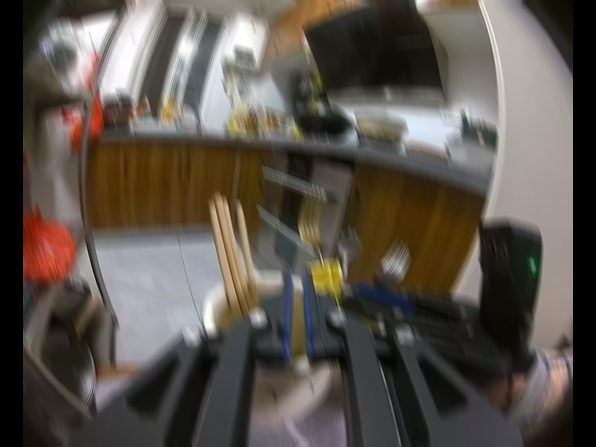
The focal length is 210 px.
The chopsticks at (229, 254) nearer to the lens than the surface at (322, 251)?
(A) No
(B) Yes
B
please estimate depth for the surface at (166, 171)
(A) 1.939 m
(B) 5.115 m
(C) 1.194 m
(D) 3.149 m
C
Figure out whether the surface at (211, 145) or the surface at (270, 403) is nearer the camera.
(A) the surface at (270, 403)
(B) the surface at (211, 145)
A
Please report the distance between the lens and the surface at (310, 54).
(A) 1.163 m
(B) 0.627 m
A
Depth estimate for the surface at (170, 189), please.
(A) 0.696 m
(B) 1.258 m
B
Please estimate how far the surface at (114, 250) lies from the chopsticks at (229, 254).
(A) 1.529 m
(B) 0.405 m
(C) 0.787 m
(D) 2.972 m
A
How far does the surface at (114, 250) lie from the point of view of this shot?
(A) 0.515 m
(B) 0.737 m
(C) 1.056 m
C
